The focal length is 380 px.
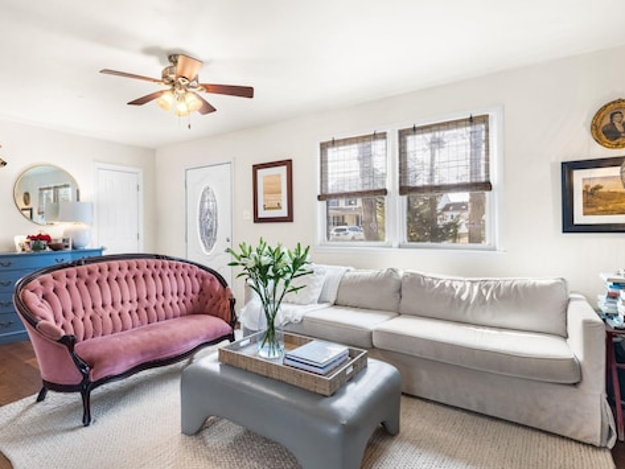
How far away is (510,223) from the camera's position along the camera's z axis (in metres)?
3.37

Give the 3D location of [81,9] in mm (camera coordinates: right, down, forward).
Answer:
(-1387, -1346, 2105)

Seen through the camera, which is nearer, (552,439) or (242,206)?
(552,439)

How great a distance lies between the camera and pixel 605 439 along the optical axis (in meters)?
2.26

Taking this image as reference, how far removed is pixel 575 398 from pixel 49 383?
319cm

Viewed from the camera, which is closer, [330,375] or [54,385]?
[330,375]

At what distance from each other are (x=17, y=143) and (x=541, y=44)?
5375 mm

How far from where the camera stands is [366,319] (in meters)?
3.10

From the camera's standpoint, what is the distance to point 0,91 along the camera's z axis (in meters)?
3.25

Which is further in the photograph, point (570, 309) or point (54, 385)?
point (570, 309)

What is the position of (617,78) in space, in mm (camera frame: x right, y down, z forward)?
(2222, -1149, 3002)

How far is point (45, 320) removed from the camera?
7.52ft

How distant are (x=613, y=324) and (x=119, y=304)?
136 inches

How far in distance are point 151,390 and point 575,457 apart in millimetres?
2679

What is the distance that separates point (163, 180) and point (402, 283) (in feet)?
13.7

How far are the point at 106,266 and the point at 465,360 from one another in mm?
2816

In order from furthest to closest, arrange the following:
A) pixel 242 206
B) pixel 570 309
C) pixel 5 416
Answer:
pixel 242 206, pixel 570 309, pixel 5 416

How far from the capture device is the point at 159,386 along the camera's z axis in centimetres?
282

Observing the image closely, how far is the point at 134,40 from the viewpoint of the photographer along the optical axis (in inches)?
96.9

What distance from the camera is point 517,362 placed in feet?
7.75

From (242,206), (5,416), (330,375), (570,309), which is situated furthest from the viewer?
(242,206)

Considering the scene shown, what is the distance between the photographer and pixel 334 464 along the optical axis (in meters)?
1.66

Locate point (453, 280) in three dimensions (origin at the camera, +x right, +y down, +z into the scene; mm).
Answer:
(1160, 385, 3277)
